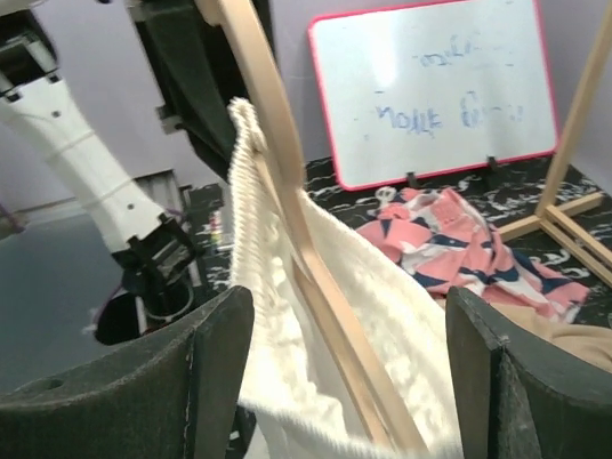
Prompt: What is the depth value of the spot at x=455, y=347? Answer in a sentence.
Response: The spot at x=455, y=347 is at a depth of 12.5 centimeters.

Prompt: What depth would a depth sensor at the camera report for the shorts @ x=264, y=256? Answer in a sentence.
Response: In camera coordinates, the shorts @ x=264, y=256 has a depth of 24.4 centimeters.

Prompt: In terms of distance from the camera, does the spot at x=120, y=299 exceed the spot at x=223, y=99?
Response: yes

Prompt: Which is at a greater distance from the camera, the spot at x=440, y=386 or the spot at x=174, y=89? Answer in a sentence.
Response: Of the spot at x=440, y=386 and the spot at x=174, y=89, the one with the larger depth is the spot at x=174, y=89.

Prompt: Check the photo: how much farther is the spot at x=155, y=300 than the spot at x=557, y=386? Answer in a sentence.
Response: The depth of the spot at x=155, y=300 exceeds that of the spot at x=557, y=386 by 59.0 centimeters.

